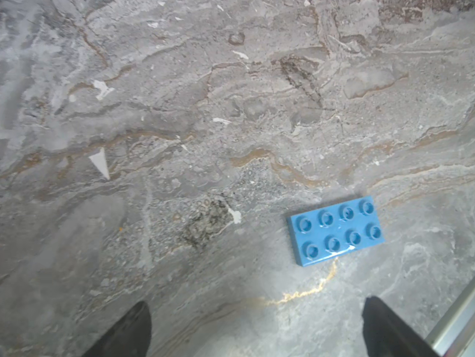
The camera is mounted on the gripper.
From the camera, how far is the blue brick? Say it as you would aloud. Seventeen centimetres
Quick one: lateral offset from the jaws to the blue brick? Say it as you would aloud. Right: six centimetres
